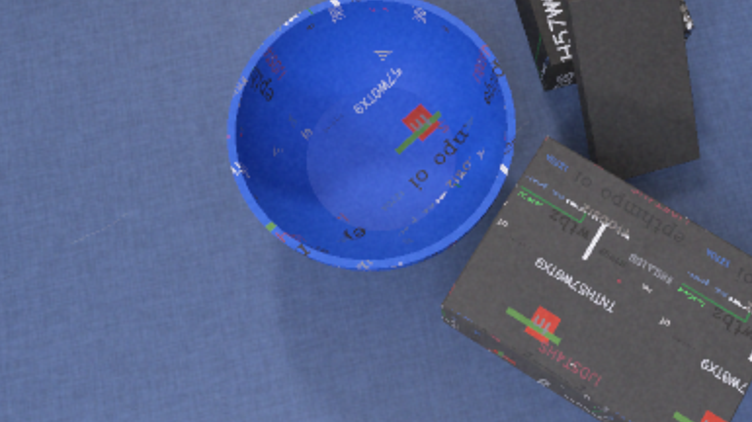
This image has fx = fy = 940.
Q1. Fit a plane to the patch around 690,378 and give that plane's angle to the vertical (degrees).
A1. 90 degrees

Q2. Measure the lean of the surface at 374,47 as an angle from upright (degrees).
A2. 30 degrees

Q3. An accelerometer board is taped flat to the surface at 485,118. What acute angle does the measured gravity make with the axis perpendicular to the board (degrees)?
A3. 64 degrees

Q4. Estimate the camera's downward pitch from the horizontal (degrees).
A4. 77 degrees

